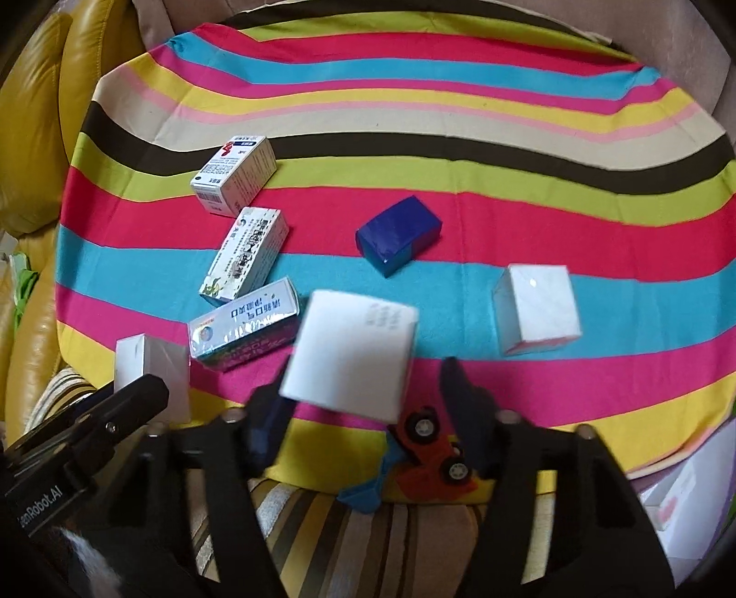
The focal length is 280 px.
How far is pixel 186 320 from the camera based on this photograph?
0.577 feet

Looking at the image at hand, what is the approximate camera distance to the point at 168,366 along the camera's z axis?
0.116 metres

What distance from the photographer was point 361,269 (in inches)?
7.26

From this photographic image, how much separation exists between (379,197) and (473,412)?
17.5 cm

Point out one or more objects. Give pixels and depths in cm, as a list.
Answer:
- red toy truck (432, 455): 10.3 cm
- dark blue box (398, 234): 16.6 cm

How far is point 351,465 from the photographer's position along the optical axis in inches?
5.13

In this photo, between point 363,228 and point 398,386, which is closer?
point 398,386

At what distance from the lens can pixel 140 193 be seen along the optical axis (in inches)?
9.88

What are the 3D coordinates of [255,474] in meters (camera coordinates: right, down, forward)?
(-0.033, 0.053, 0.063)

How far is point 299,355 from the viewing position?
0.091 m

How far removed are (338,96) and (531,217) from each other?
0.286 metres

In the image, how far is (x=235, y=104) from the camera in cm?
32.7

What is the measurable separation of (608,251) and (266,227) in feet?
0.890

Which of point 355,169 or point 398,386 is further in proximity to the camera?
point 355,169

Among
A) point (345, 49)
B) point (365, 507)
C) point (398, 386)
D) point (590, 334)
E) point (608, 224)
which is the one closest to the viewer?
point (398, 386)

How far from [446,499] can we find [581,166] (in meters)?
0.328

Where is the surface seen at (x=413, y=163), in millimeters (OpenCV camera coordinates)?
(36, -108, 231)

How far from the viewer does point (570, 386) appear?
0.138 meters
